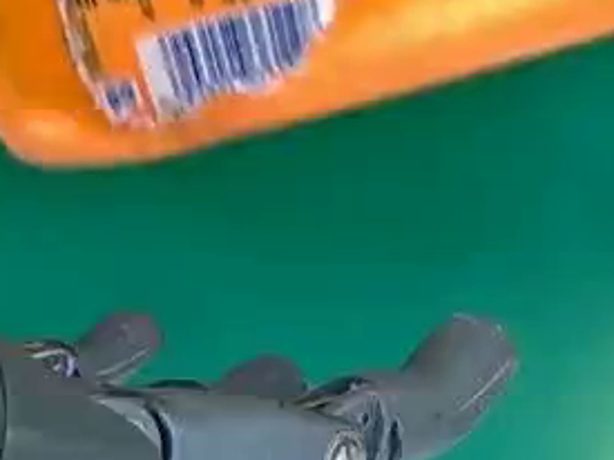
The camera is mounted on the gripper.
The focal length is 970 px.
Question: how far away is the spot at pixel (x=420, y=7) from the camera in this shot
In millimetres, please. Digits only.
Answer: 169

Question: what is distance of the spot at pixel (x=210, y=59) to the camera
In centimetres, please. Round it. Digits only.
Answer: 16

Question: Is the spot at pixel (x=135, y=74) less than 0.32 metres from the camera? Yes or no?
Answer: yes

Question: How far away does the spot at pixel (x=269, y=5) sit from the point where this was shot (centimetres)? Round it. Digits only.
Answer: 16

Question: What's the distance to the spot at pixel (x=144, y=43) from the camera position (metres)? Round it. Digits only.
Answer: 0.16

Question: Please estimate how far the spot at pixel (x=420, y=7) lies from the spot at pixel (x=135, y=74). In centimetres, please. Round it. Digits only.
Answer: 5

